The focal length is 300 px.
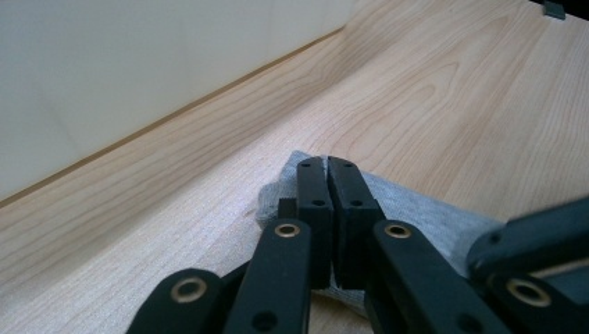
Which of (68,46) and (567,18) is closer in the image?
(68,46)

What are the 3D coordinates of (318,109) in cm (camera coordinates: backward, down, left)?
(-17.9, -3.4, -1.4)

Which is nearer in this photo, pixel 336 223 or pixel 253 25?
pixel 336 223

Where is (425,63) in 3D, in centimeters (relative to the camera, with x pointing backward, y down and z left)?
(-23.1, -8.0, -10.1)

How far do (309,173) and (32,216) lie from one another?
109 millimetres

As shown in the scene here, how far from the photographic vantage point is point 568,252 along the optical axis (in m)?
0.09

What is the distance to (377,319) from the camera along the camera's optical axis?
67 millimetres

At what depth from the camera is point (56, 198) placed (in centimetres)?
12.1

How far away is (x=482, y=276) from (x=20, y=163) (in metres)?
0.16

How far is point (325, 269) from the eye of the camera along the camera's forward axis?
77 mm

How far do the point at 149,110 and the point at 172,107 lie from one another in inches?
0.53

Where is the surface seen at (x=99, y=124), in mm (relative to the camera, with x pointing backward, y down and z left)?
(-125, -18, 82)

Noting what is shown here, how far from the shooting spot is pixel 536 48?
0.28 metres

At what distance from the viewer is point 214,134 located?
0.16m

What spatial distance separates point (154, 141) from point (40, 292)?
0.243ft

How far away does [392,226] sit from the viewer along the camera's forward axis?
7.1cm

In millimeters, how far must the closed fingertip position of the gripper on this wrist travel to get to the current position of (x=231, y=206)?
41

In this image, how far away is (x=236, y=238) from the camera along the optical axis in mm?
121

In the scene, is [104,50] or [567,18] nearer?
[104,50]

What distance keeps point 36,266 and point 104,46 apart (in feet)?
0.27

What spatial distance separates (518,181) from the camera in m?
0.16

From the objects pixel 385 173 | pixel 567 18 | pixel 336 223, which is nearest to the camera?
pixel 336 223

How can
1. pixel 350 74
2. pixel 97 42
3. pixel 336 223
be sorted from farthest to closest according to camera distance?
1. pixel 350 74
2. pixel 97 42
3. pixel 336 223

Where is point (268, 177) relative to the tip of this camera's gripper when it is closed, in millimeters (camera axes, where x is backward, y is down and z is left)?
(-29, -3, 22)

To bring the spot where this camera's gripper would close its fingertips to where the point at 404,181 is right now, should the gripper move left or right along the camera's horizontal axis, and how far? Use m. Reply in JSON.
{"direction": "right", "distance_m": 0.046}

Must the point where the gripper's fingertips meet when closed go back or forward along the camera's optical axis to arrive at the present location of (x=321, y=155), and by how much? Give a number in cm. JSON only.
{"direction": "forward", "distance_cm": 4.2}

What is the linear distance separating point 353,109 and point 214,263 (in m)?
0.12
